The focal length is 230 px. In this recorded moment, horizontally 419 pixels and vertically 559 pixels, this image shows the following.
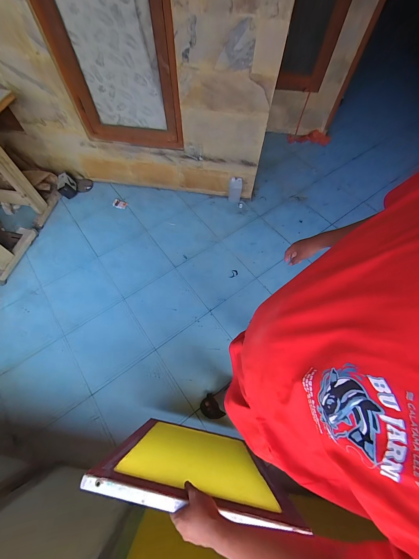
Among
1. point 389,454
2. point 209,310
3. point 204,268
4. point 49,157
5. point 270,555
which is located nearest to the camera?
point 389,454

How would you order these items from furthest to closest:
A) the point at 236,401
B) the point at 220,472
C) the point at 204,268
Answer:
the point at 204,268 → the point at 220,472 → the point at 236,401

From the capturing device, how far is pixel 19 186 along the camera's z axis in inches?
57.75

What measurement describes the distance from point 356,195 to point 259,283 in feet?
3.71

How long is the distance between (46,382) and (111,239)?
97.5 cm

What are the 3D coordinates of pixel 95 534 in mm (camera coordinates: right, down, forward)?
(-379, 846, 776)

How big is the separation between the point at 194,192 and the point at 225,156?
398mm

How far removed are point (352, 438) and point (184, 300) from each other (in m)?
1.37

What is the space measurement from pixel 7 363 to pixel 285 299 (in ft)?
5.42

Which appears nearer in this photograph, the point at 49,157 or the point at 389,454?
the point at 389,454

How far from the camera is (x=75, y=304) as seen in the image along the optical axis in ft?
4.84

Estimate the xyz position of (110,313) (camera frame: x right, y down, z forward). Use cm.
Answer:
(-61.9, 21.2, 146.8)

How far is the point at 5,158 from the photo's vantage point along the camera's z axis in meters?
1.36

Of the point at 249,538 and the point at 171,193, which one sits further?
the point at 171,193

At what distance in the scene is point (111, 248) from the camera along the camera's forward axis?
5.535 feet

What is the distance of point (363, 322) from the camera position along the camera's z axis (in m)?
0.20

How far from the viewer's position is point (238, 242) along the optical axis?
5.726 ft

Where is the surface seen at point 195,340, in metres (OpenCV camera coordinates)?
(-0.084, 0.368, 1.412)

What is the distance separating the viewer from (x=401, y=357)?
0.560 ft

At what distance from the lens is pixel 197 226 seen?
5.973 feet

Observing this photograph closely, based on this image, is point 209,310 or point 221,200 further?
point 221,200

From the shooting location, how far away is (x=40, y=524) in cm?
77.5

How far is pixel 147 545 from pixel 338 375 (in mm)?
801
